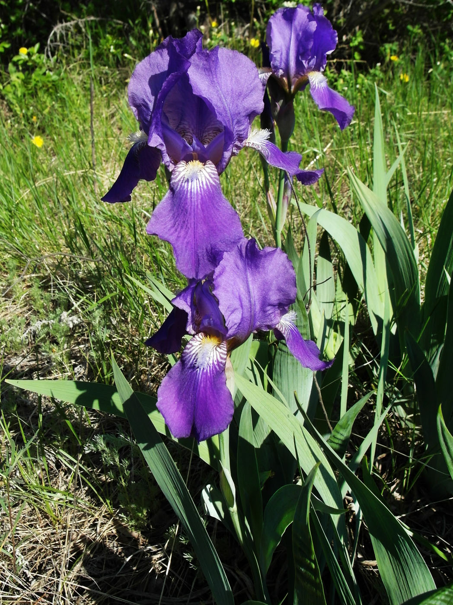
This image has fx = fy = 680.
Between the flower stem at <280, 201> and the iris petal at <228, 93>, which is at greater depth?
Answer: the flower stem
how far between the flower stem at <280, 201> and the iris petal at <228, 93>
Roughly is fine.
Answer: about 13 cm
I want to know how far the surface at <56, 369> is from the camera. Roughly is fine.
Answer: about 60 cm
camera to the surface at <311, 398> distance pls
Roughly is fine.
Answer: about 48 cm
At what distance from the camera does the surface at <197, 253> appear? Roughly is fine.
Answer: about 35 cm
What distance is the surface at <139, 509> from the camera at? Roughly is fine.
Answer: about 49 cm
